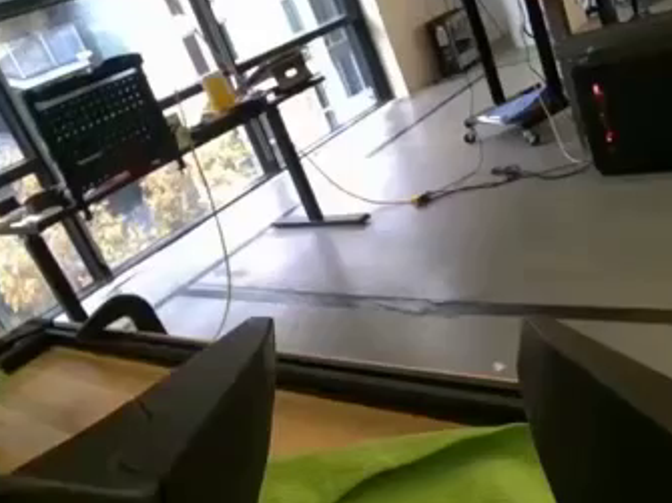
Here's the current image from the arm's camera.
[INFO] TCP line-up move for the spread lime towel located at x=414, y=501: 0.026 meters to the right, 0.179 meters down
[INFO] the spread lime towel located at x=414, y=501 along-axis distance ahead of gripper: 0.155 meters
